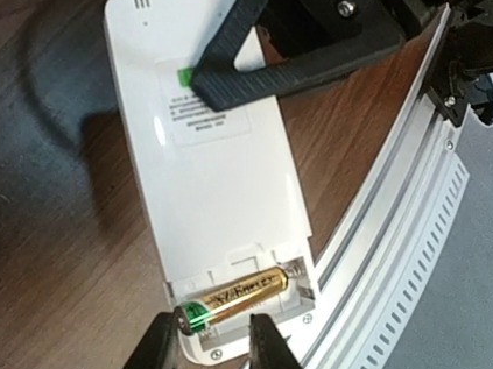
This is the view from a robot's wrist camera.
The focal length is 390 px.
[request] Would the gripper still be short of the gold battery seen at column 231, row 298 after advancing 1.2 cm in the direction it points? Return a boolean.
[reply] true
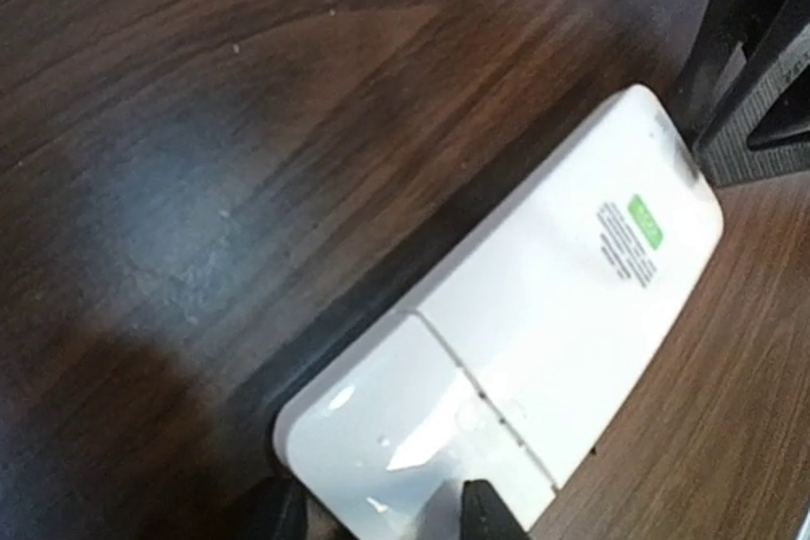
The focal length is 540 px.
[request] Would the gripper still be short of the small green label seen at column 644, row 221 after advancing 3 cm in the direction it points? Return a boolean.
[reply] true
